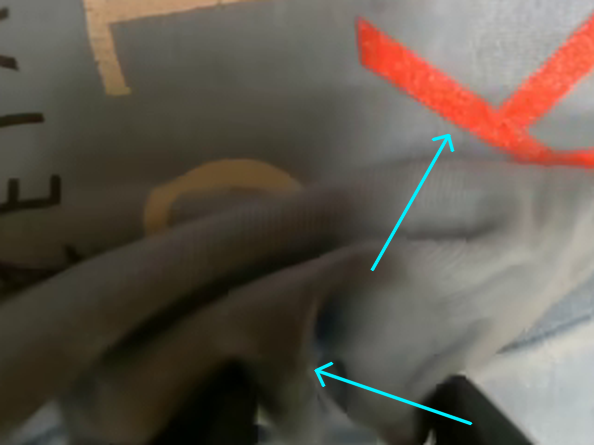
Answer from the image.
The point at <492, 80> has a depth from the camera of 0.11 m.
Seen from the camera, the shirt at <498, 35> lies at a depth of 0.11 m.
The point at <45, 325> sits 0.11 m from the camera.
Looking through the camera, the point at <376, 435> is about 0.11 m away.
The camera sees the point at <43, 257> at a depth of 0.11 m.
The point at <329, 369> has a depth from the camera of 0.10 m.
